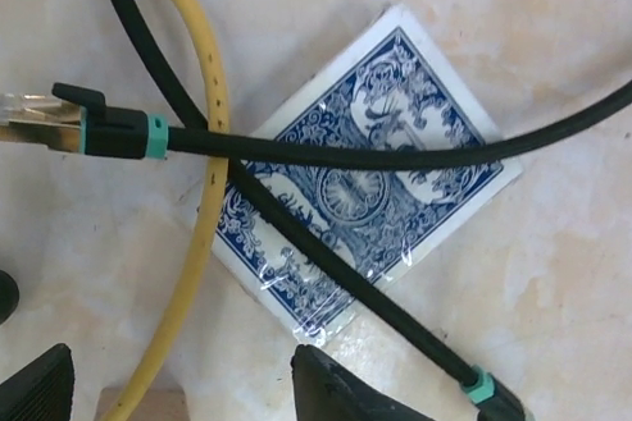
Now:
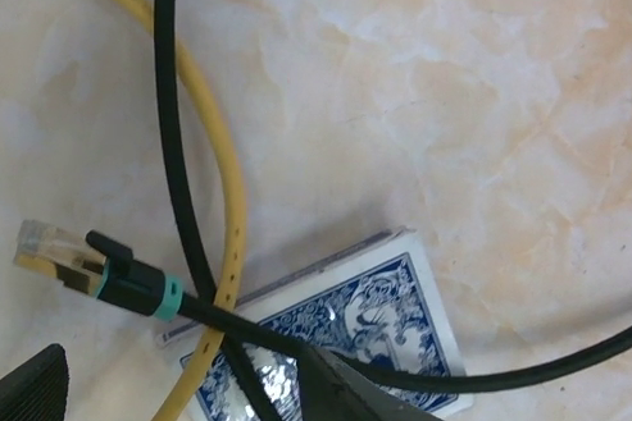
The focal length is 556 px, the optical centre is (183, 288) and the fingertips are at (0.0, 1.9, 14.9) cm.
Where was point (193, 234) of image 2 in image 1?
[168, 75]
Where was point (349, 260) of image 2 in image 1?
[339, 55]
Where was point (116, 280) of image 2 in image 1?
[95, 128]
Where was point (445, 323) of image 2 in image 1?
[471, 100]
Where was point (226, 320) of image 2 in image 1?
[222, 142]
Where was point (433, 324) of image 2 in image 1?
[453, 97]
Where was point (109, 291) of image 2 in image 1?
[92, 141]
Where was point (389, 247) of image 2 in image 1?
[377, 28]
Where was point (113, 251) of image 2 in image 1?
[84, 98]
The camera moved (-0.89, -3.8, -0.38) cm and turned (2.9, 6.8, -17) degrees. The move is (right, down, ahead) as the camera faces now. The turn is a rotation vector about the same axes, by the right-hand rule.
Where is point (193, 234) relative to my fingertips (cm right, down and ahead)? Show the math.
In image 1: (168, 75)
Lens distortion: small
Without the rotation = (168, 75) rotated by (-2.9, -6.8, 17) degrees = (162, 101)
Shift in y = 101 - 234 = -133 px
Pixels from centre = 101 - 288 = -187 px
Depth = (focal length * move down - pixels from centre * move ahead) / shift = (556 * (-3.8) - (-187) * (-0.38)) / (-133) = (-2112.8 - 71.06) / (-133) = -2183.86 / (-133) = 16.4 cm
Right of the camera = (x - centre x) * depth / focal length = (193 - 183) * 16.4 / 556 = 0.3 cm
Down from the camera = (y - centre y) * depth / focal length = (234 - 288) * 16.4 / 556 = -1.6 cm
Offset = (right, down, depth) - fingertips = (0.3, -1.6, 16.4) - (0.0, 1.9, 14.9) = (0.3, -3.5, 1.5) cm
Between the fingers? no
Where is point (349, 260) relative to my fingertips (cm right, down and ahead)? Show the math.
In image 1: (339, 55)
Lens distortion: small
Without the rotation = (339, 55) rotated by (-2.9, -6.8, 17) degrees = (322, 137)
Shift in y = 137 - 260 = -123 px
Pixels from centre = 137 - 288 = -151 px
Depth = (focal length * move down - pixels from centre * move ahead) / shift = (556 * (-3.8) - (-151) * (-0.38)) / (-123) = (-2112.8 - 57.38) / (-123) = -2170.18 / (-123) = 17.6 cm
Right of the camera = (x - centre x) * depth / focal length = (349 - 183) * 17.6 / 556 = 5.3 cm
Down from the camera = (y - centre y) * depth / focal length = (260 - 288) * 17.6 / 556 = -0.9 cm
Offset = (right, down, depth) - fingertips = (5.3, -0.9, 17.6) - (0.0, 1.9, 14.9) = (5.3, -2.8, 2.7) cm
Between the fingers? no
